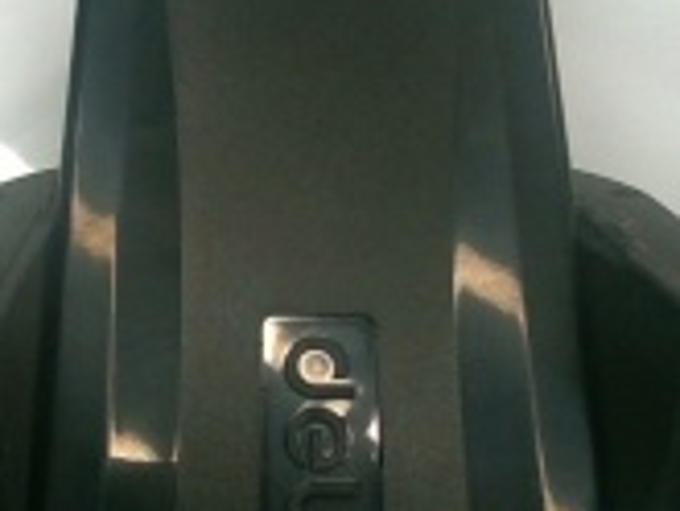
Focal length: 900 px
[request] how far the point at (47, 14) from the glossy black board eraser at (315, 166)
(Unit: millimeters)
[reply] My estimate is 68mm.
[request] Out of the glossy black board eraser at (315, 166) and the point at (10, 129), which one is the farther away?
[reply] The point at (10, 129) is deeper.
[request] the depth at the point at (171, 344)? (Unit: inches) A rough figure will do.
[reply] Approximately 3in.
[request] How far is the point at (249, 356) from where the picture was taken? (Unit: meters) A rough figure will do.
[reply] I'd estimate 0.07m.
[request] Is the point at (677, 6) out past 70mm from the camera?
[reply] yep
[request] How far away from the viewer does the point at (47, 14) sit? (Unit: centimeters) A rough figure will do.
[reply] 13cm or so.
